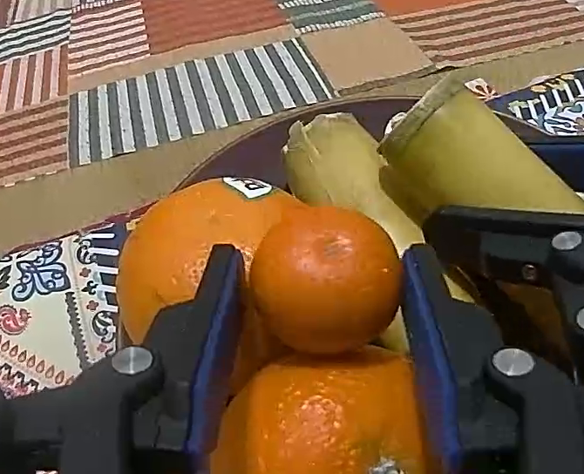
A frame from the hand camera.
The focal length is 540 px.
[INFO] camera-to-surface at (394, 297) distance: 11.1 cm
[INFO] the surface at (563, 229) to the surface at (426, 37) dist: 56.2 cm
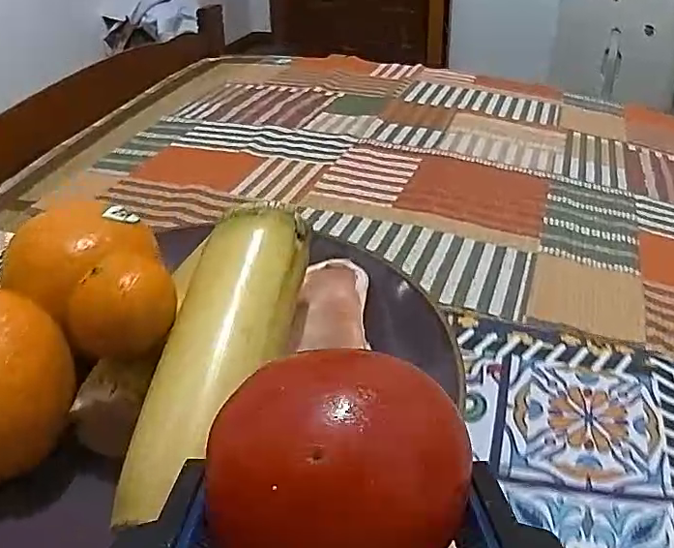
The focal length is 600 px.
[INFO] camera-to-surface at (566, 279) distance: 60.1 cm
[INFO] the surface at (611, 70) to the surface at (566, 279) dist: 115.5 cm
